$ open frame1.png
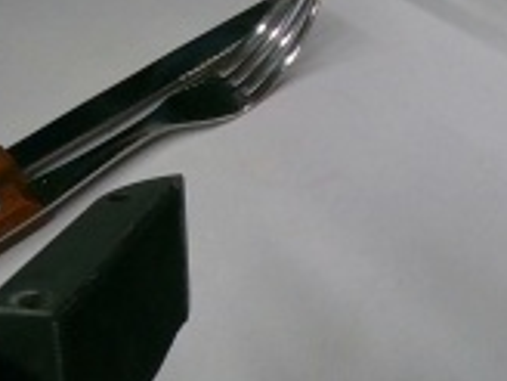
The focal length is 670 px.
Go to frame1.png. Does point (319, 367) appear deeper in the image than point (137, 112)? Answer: no
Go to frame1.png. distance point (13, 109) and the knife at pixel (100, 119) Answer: 3.8 cm
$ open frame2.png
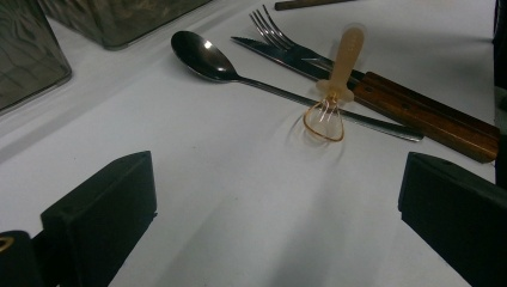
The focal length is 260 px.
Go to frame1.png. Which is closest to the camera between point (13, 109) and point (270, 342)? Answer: point (270, 342)
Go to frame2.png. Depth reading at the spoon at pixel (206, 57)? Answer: 18.4 cm
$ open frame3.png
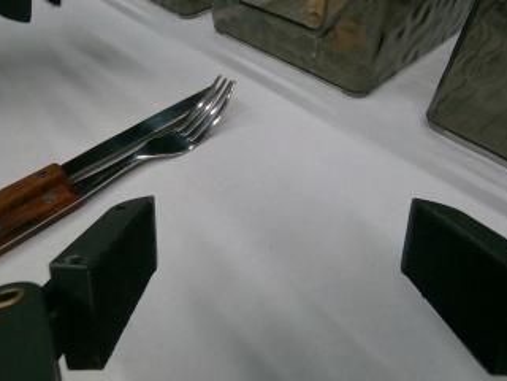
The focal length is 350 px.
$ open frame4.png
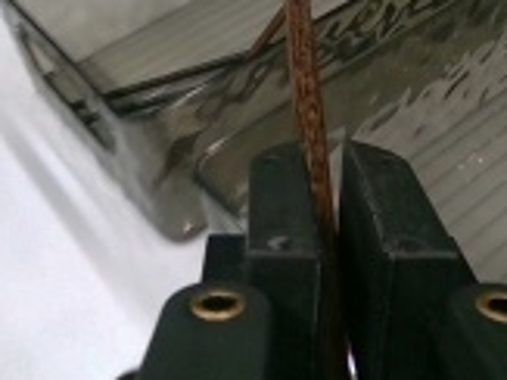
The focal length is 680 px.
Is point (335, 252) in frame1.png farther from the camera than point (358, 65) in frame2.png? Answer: no
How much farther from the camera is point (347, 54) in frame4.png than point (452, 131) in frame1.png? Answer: 10.3 cm
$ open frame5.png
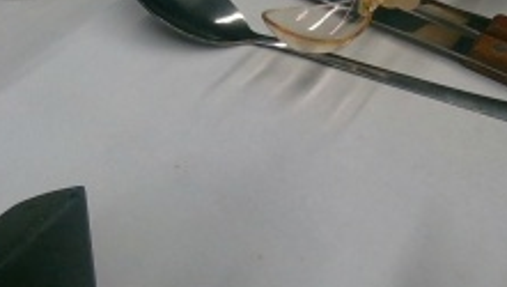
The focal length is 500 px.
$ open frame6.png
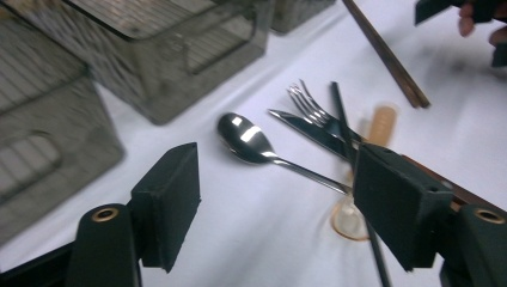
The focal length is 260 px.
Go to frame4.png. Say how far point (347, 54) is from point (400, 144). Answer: 4.8 cm
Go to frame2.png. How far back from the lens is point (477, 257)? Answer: 6.1 cm
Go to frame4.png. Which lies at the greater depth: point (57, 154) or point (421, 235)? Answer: point (57, 154)
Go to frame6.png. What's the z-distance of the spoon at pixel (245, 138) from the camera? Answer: 19.2 cm
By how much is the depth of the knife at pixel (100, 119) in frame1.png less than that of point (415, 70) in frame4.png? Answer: 6.4 cm
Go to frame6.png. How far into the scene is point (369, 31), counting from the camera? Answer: 33.1 cm
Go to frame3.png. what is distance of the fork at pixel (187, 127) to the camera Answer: 19.7 cm
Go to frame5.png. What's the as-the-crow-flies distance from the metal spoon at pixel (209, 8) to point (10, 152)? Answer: 8.8 cm
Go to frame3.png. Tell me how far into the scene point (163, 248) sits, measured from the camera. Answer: 15.0 cm
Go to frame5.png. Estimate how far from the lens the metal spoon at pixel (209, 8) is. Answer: 19.4 cm
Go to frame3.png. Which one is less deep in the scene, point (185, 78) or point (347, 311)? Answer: point (347, 311)
